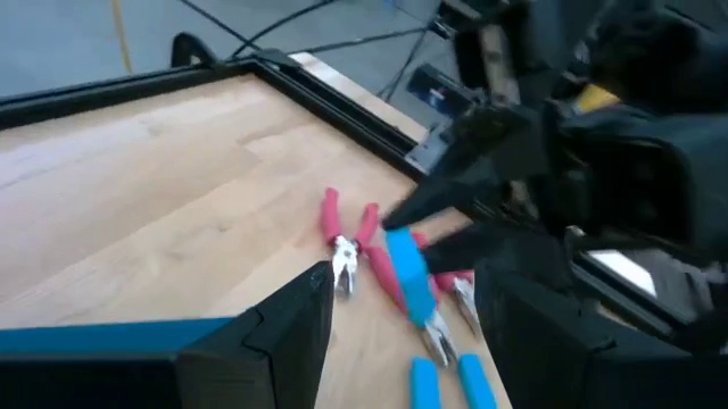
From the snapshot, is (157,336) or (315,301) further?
(157,336)

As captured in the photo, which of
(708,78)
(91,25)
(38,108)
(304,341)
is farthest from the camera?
(91,25)

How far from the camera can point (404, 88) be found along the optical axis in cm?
324.2

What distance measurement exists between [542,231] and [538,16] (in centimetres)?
10.1

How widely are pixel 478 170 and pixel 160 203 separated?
0.959 ft

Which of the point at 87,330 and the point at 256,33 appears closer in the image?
the point at 87,330

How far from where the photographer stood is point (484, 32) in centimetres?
17.8

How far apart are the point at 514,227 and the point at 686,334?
45.6cm

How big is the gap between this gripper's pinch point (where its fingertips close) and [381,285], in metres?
0.26

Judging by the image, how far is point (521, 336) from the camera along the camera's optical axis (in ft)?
0.26

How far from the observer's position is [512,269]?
0.593ft

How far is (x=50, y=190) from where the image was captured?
30.2 centimetres

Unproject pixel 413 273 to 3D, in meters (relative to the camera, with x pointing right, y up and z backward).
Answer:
(0.017, -0.023, -0.133)

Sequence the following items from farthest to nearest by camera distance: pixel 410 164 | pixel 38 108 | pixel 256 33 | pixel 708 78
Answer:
pixel 256 33 → pixel 410 164 → pixel 38 108 → pixel 708 78

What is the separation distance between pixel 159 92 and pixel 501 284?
48.6 cm

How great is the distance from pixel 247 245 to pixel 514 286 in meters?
0.29

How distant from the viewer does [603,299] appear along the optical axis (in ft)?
1.61

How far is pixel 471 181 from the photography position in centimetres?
16.7

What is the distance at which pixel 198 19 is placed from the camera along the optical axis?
2.71 metres

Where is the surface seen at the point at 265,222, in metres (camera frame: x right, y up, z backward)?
(-0.102, -0.013, -0.369)

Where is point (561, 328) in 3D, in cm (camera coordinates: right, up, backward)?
(3.5, -2.1, -6.5)

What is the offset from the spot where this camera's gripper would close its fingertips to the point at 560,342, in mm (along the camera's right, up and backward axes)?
(24, -5, 44)

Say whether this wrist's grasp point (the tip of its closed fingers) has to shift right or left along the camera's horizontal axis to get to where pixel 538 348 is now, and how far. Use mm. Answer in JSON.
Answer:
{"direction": "right", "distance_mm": 24}

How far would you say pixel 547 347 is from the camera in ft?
0.23

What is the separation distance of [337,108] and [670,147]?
477mm

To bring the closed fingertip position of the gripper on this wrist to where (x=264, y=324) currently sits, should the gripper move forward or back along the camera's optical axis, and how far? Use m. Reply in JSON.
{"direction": "back", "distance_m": 0.042}
